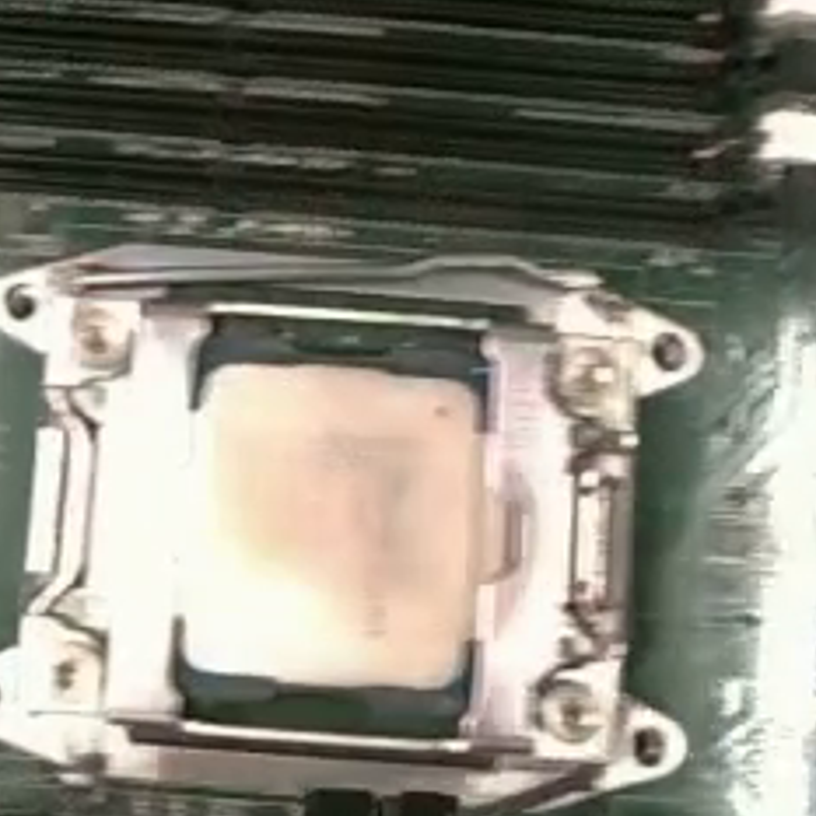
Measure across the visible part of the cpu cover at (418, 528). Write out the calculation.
Actual size: about 8.4 cm
Opposite edges: (32, 508), (633, 540)
Size in the image = sqrt((633 - 32)^2 + (540 - 508)^2) = 602 px
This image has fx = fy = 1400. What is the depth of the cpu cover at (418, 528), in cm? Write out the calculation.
Depth = focal length * actual size / size in the image = 1400 * 8.4 / 602 = 19.5 cm
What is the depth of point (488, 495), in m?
0.19
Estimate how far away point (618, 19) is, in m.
0.20
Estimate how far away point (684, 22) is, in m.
0.20
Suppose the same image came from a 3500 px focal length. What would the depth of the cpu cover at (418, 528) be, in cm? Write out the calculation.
Depth = focal length * actual size / size in the image = 3500 * 8.4 / 602 = 48.8 cm
